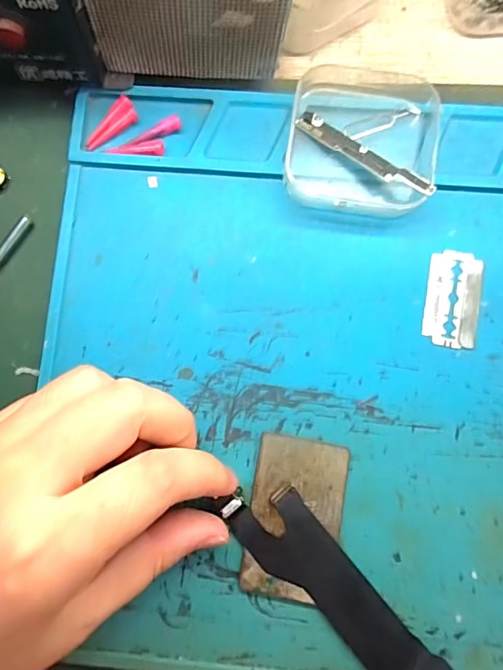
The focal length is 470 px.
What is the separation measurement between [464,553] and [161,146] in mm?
217

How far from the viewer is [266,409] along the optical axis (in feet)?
0.68

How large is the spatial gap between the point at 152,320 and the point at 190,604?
4.56 inches

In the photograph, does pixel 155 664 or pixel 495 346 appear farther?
pixel 495 346

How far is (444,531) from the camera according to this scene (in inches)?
8.15

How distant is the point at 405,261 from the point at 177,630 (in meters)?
0.18

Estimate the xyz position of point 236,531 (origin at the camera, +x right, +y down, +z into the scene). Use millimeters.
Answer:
(-7, 79, 201)

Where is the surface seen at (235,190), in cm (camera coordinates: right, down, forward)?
(-0.8, -6.8, 21.4)

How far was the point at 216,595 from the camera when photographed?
0.650 ft

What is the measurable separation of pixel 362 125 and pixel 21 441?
19.4cm

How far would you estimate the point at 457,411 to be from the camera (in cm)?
21.2

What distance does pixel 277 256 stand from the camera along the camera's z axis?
8.38 inches

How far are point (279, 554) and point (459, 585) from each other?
7.2 cm

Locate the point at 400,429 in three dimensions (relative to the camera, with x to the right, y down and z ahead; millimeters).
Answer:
(62, 39, 210)

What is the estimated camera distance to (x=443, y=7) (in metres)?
0.23

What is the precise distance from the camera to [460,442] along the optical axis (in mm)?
211

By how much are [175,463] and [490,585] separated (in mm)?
138

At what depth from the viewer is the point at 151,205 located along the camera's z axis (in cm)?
21.2

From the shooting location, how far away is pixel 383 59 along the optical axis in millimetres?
230
